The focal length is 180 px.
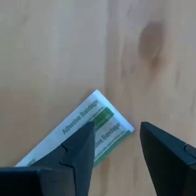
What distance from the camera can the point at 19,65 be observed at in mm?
110

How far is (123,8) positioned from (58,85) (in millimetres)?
65

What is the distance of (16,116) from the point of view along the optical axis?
0.109 meters

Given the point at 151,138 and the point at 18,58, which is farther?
the point at 18,58

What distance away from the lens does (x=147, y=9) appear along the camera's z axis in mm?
116

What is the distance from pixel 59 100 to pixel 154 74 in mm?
63

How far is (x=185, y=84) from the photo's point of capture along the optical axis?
0.381 ft

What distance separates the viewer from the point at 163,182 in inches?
2.92

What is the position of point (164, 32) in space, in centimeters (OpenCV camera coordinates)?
(4.5, -4.3, 11.6)

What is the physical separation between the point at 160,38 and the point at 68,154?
9.5 centimetres

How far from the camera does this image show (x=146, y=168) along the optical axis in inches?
4.44

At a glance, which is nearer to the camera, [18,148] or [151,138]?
[151,138]

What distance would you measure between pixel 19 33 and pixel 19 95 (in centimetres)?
3.9

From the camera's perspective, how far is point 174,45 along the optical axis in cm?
11.7

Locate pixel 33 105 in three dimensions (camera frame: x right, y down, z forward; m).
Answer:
(-0.040, 0.005, 0.110)

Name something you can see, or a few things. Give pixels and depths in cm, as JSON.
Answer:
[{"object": "narrow bandage strip", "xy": [101, 118], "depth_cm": 11.0}]

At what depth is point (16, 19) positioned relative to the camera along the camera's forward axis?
4.37 inches
